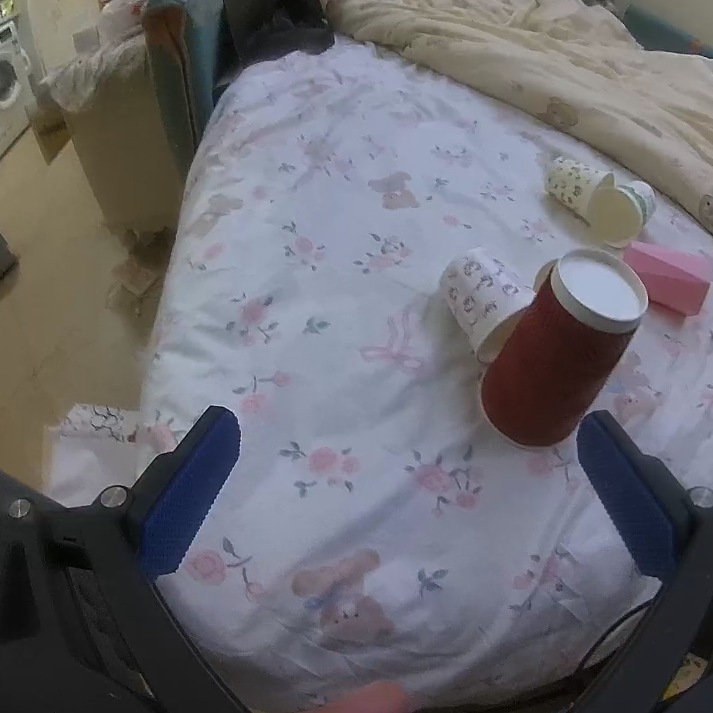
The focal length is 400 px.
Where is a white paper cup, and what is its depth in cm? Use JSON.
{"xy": [485, 295], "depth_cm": 28.2}
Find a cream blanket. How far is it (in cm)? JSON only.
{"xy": [679, 120], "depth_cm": 59.2}
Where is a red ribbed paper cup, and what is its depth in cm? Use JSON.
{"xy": [571, 336], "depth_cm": 19.8}
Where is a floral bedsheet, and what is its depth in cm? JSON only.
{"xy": [374, 537], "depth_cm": 20.3}
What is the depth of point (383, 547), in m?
0.20
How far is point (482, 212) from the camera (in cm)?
43.0
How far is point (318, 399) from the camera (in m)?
0.26
